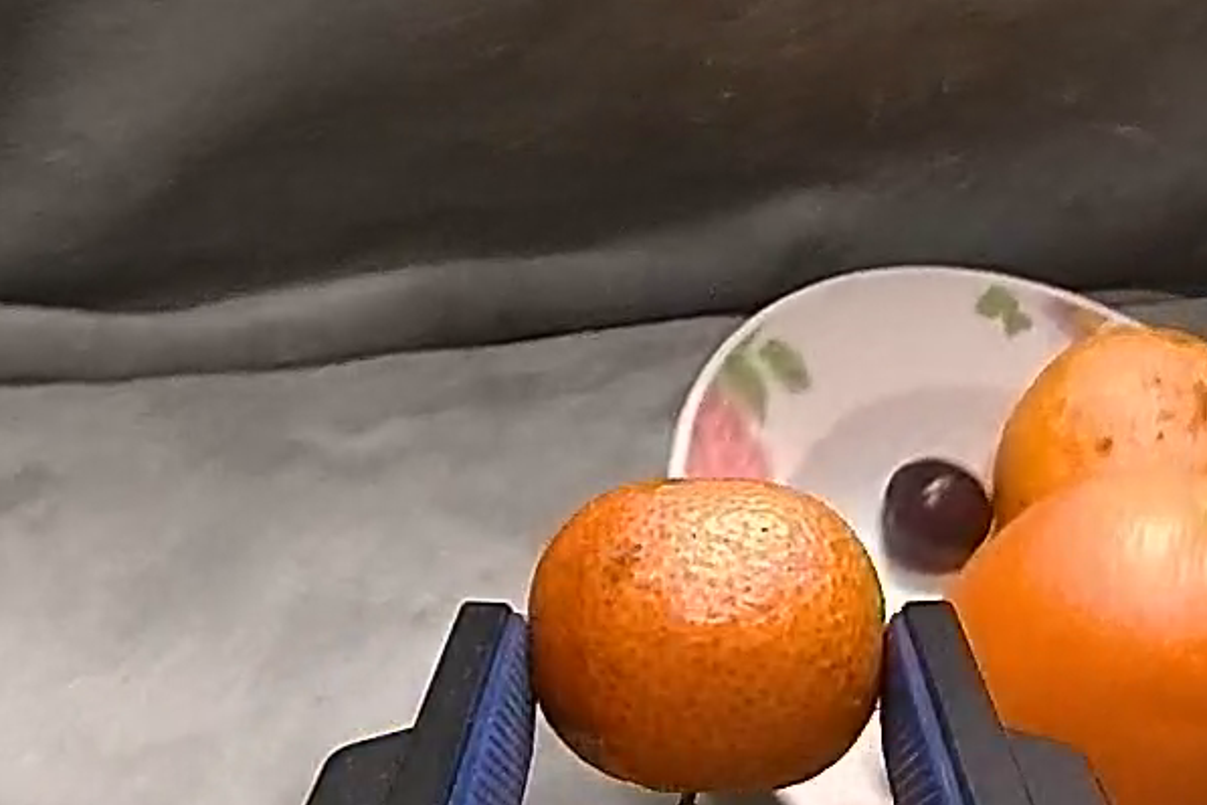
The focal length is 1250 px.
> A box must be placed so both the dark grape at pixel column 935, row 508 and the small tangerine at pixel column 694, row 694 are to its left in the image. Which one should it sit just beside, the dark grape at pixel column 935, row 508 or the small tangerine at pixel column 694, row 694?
the dark grape
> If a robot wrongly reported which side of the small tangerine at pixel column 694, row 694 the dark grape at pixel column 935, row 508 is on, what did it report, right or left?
left
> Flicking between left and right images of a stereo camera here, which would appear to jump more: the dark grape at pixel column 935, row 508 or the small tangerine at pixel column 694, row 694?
the small tangerine
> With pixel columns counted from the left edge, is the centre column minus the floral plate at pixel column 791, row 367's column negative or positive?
negative
